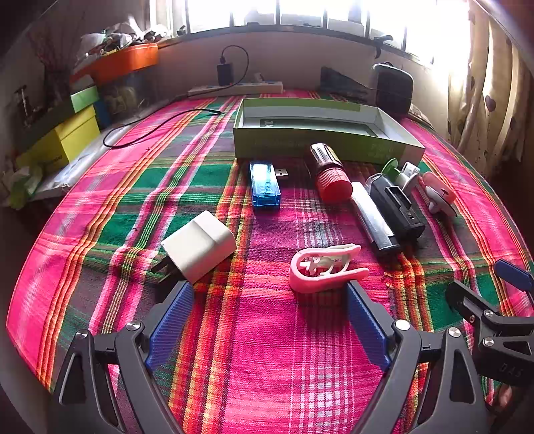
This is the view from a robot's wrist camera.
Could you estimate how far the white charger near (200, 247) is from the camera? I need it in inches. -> 4.7 in.
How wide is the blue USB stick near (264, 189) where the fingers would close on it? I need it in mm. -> 22 mm.
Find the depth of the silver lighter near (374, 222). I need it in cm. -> 14.2 cm.
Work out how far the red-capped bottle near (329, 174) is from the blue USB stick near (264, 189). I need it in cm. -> 5.3 cm.
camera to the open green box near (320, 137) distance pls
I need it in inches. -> 7.8 in.
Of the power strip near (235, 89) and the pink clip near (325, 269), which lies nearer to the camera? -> The pink clip.
